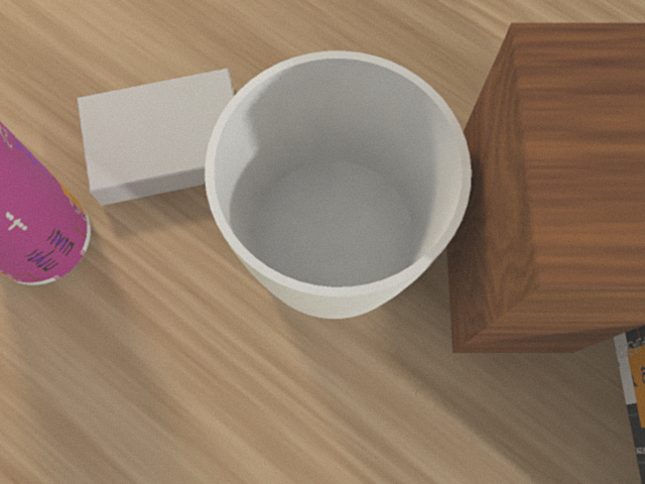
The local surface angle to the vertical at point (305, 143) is 7 deg.
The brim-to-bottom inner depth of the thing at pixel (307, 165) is 87 mm.
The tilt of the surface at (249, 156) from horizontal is 84 deg.
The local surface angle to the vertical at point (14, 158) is 0 deg.
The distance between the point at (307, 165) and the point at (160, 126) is 80 mm.
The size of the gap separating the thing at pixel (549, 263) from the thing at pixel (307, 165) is 6 mm.
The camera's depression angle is 73 deg.
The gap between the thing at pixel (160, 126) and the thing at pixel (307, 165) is 11 mm.
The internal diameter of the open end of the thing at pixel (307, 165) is 99 mm.
